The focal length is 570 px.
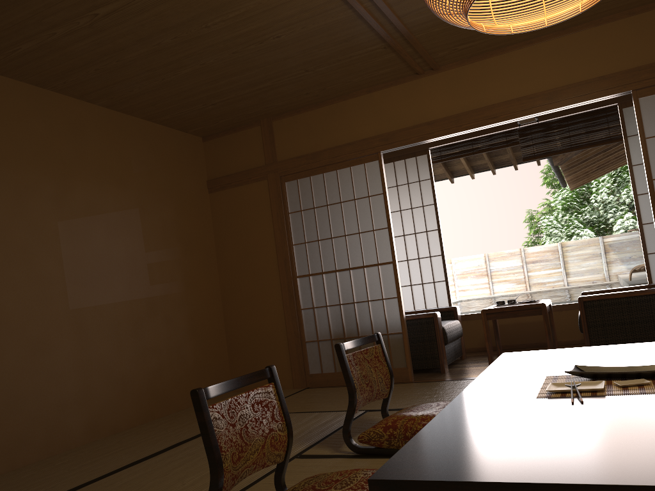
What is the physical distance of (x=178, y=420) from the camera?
4323 millimetres

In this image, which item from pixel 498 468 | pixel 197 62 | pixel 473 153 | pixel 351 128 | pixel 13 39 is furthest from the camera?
pixel 473 153

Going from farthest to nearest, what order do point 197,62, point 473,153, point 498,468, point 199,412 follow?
point 473,153, point 197,62, point 199,412, point 498,468

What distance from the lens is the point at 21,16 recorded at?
10.1 feet

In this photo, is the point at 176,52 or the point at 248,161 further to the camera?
the point at 248,161

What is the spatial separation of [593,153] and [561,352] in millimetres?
5956

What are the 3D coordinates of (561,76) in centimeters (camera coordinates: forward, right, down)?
(417, 172, -133)

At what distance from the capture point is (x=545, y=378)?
2.20 metres

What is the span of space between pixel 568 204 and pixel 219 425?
15632 mm

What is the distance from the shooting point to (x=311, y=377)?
5072mm

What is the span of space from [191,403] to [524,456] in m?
4.01

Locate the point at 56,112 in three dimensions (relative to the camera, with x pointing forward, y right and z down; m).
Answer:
(4.08, -1.95, -1.04)

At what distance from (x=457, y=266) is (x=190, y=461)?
9909mm

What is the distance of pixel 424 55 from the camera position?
14.0 ft

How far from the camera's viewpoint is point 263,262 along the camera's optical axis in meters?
5.28

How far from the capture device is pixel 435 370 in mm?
5124

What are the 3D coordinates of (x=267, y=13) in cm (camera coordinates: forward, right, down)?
(338, -36, -145)

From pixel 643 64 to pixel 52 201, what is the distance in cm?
421

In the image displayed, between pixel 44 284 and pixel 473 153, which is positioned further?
pixel 473 153

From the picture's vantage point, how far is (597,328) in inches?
172

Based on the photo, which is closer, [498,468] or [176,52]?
[498,468]

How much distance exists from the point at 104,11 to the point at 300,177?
2.34m

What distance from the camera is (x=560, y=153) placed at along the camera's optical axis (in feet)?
19.0
